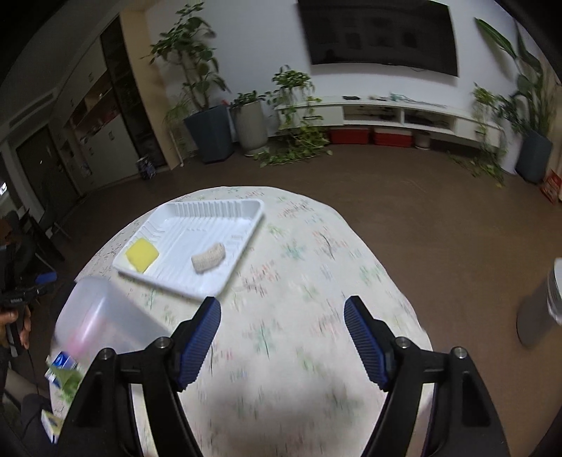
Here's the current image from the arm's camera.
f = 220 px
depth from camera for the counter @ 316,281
Looks like 26.5 centimeters.
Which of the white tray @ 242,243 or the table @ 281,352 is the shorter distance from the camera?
That's the table.
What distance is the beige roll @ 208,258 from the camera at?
That's 29.8 centimeters.
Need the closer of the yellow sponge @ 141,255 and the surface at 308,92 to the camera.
The yellow sponge @ 141,255 is the nearer one.
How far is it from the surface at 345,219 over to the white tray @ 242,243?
It comes to 84.9 centimeters.
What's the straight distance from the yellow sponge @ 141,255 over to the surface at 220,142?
I get 181.3 centimeters.
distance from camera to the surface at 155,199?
Around 173.9 centimeters.
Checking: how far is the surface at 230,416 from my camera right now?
Roughly 16.2 centimeters.
